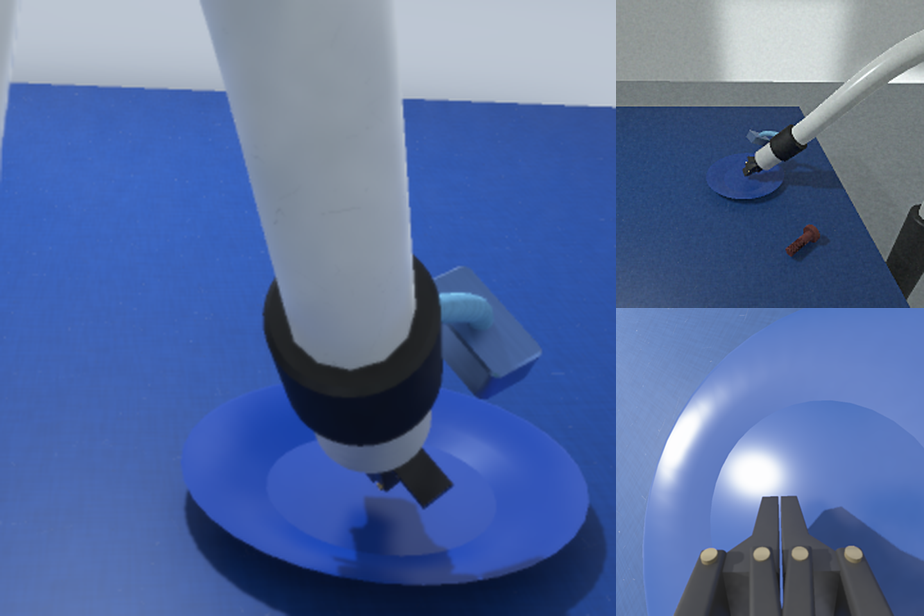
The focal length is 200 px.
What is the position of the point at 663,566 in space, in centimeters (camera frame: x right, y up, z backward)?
(-7.2, -7.0, -13.5)

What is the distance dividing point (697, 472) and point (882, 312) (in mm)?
142

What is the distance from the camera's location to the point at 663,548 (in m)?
0.139

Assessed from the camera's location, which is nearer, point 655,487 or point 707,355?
point 655,487

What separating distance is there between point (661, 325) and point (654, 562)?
10.34 inches

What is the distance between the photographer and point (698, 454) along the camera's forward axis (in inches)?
5.80

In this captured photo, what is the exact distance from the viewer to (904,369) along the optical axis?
0.290 ft

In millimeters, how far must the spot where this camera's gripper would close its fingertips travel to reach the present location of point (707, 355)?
167

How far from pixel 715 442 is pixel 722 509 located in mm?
47

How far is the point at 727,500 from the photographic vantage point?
13.4 centimetres

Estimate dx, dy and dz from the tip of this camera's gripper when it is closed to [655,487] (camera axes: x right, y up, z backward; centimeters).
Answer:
(-9.0, 0.6, -5.8)

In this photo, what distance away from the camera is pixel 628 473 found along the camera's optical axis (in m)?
0.215

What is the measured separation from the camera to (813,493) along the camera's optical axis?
0.345ft

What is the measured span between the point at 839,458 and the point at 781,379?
0.061 metres

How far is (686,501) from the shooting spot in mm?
145

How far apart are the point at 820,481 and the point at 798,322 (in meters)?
0.092

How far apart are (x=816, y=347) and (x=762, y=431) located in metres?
0.057

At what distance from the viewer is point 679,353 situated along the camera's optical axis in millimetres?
211

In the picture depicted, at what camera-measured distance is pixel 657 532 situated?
143 mm

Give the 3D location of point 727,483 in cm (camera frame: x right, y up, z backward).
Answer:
(-2.9, -1.5, -13.7)

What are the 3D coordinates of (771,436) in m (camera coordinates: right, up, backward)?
(0.001, 0.017, -0.126)
